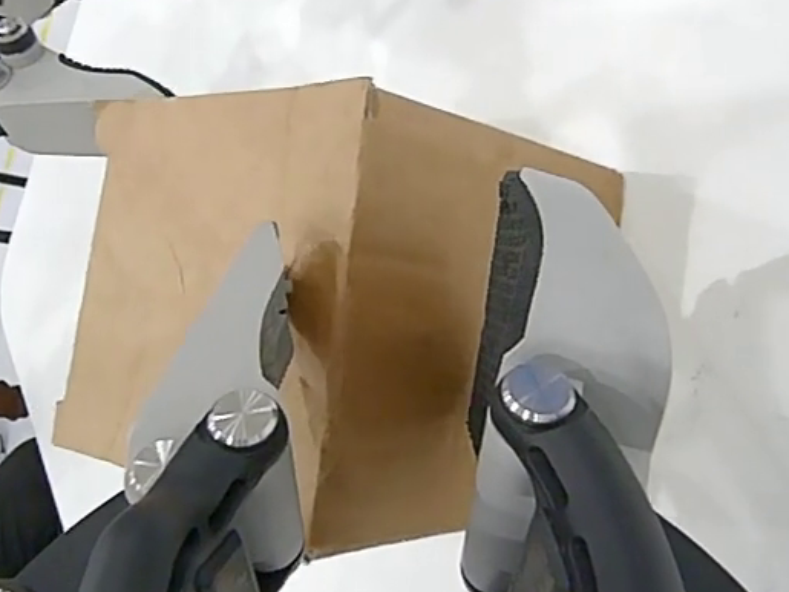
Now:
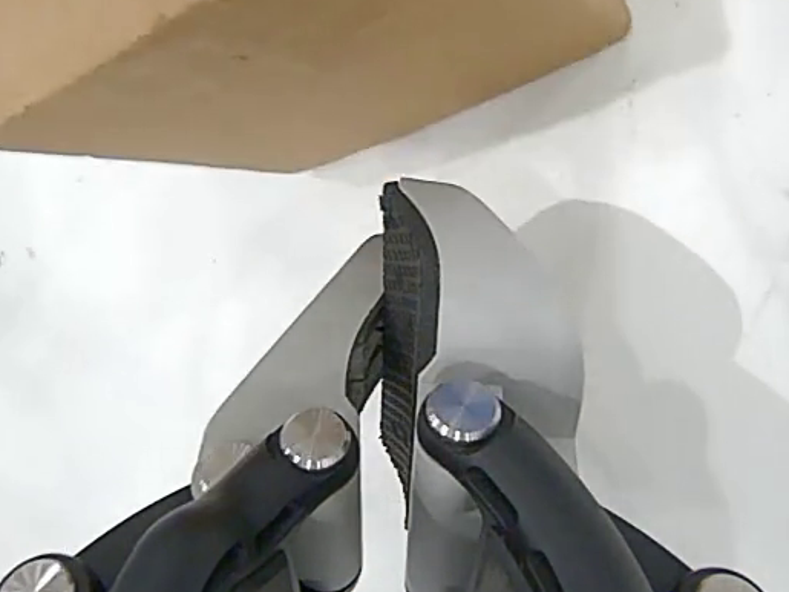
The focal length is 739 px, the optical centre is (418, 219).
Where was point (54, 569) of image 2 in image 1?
on the gripper
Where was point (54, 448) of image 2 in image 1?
hidden
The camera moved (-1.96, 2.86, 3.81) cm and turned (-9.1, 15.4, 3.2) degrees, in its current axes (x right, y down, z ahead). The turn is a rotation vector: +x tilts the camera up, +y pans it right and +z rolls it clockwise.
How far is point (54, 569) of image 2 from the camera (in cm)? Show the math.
Same point in image 1: it moves with the camera, so can't triangulate
Depth by eye ≈ 7.4 cm
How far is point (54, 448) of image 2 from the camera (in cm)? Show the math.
Same point in image 1: hidden, so can't triangulate
Depth by eye ≈ 21.5 cm
